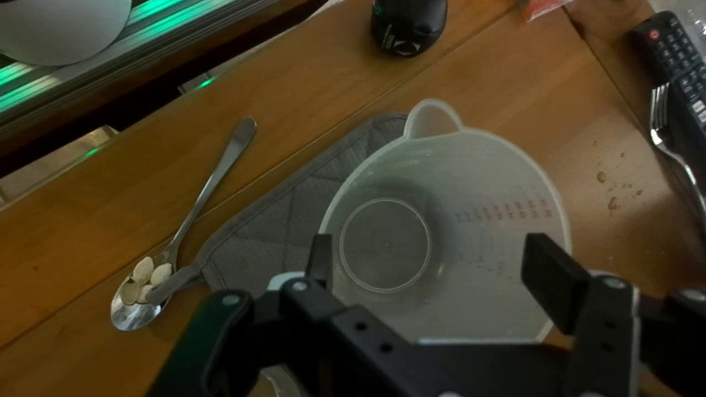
The remote located at (673, 60) vs pixel (82, 334): is the first one farther from the camera?
Answer: Yep
Pixel (682, 96) vs the potholder located at (265, 242): is the first one farther from the camera?
Answer: Yep
The spoon located at (206, 187) vs pixel (607, 283): is the first one farther from the camera?
Answer: Yep
Pixel (379, 48) vs pixel (314, 322): is the first one farther from the camera?
Answer: Yep
Tell me the distance from the camera to pixel (127, 300).
Answer: The depth is 10.7 inches.
What distance separates pixel (86, 263) from the camera?
Answer: Maybe 11.3 inches.
How far does pixel (682, 96) sit from the potholder located at (265, 242)?
Answer: approx 14.7 inches
